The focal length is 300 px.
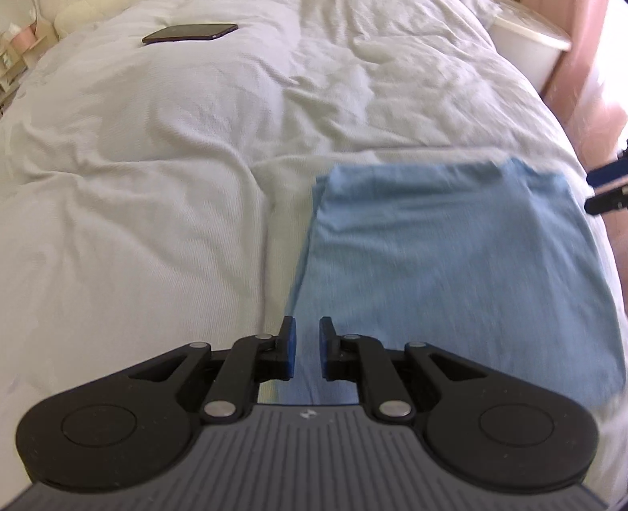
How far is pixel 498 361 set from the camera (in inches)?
6.23

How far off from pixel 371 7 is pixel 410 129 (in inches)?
12.06

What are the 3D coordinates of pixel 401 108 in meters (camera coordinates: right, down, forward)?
(0.089, -0.150, 0.273)

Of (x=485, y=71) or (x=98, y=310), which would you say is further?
(x=485, y=71)

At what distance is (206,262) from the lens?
23.0cm

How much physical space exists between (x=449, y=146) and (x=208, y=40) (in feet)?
1.094

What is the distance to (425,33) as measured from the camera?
349mm

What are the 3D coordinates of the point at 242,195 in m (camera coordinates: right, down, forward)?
(-0.063, -0.053, 0.255)

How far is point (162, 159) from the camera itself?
28.7 cm

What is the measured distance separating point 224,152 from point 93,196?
7.10 inches

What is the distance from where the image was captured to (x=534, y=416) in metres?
0.048

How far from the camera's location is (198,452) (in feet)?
0.151

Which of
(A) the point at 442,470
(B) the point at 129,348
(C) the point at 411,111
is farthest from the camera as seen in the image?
(C) the point at 411,111

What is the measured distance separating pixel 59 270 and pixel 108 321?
12.3 centimetres

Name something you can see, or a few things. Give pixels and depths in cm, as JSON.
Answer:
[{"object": "white duvet", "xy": [153, 195], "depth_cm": 27.2}]

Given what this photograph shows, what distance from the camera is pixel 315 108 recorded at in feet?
0.945

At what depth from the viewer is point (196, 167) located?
0.279 meters

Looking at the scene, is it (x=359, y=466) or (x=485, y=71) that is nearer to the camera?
(x=359, y=466)
